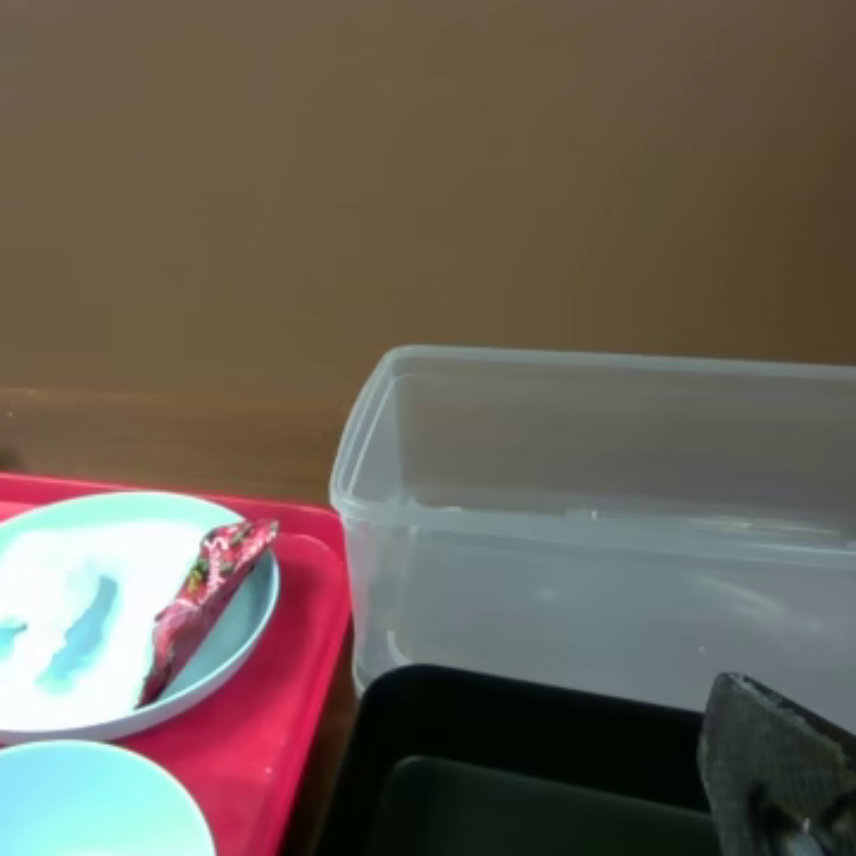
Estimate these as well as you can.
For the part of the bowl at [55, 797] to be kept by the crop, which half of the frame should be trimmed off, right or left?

right

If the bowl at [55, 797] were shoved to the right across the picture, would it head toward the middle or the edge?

the middle

